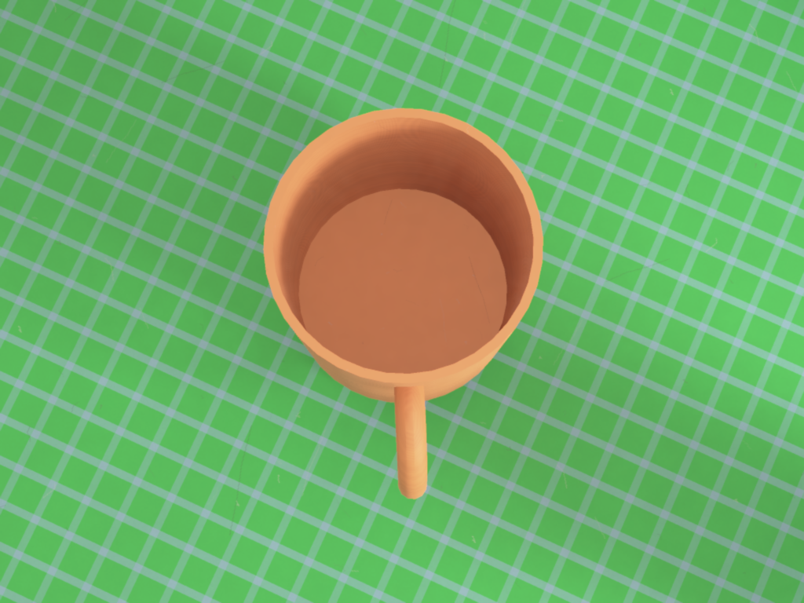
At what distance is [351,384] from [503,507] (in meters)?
0.09

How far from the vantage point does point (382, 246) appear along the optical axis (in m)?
0.51

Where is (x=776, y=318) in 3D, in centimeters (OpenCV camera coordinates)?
(15.0, 0.7, 50.6)

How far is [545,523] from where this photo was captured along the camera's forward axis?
1.622 ft

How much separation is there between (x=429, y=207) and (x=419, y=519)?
0.12 m

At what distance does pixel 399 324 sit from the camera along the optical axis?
501mm

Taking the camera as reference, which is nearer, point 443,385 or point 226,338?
point 443,385

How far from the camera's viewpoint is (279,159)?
1.688ft

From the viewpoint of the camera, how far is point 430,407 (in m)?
0.50

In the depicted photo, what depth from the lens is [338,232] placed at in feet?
1.66

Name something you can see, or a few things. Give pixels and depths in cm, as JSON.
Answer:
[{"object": "mug", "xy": [403, 260], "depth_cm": 50.5}]

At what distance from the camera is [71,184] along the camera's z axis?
513 mm

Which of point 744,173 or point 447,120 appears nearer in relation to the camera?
point 447,120

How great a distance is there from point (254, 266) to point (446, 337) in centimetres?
8.2

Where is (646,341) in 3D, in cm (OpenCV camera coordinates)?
(9.8, 1.6, 50.4)

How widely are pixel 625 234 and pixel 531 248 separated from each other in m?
0.12

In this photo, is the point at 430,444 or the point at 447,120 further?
the point at 430,444

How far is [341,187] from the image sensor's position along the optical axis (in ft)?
1.56
